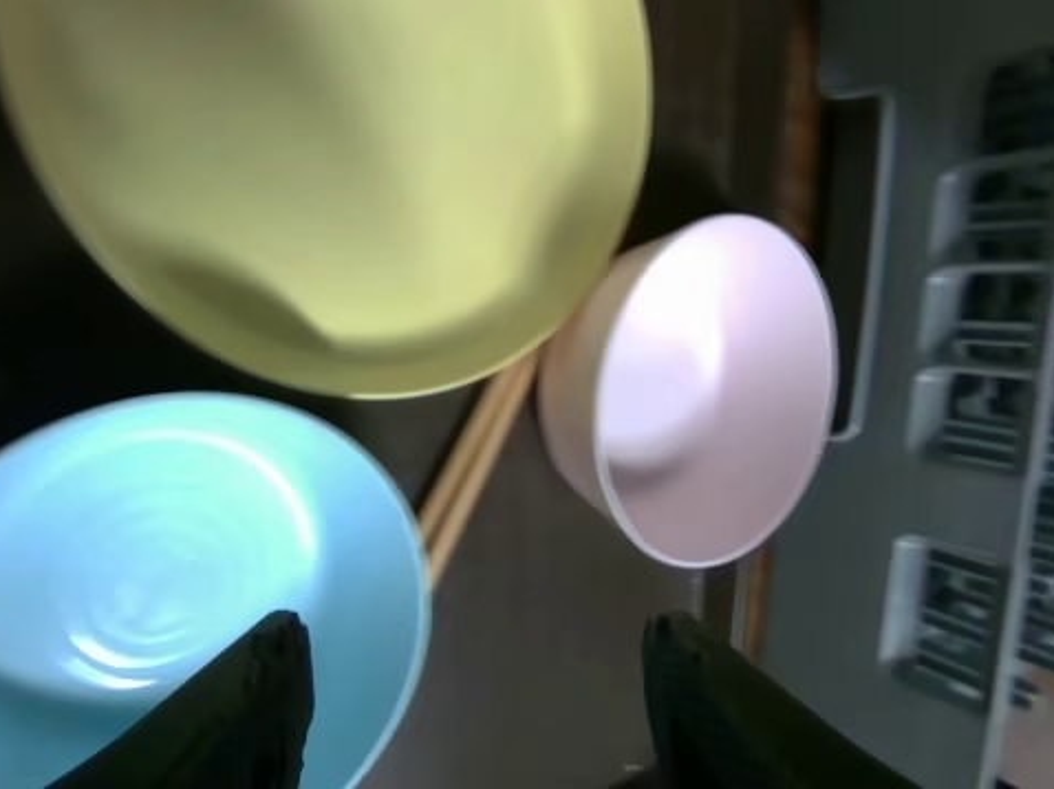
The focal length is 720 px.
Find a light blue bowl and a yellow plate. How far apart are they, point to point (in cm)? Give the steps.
Light blue bowl: pixel (186, 512), depth ≈ 19.5 cm
Yellow plate: pixel (338, 168), depth ≈ 20.7 cm
Gap across the image ≈ 10.5 cm
Depth gap = 20.7 - 19.5 = 1.2 cm
Total distance = √(gap across the image² + depth gap²) = √(10.5² + 1.2²) = 10.6 cm
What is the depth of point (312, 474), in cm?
19.5
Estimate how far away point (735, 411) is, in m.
0.290
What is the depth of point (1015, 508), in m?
0.265
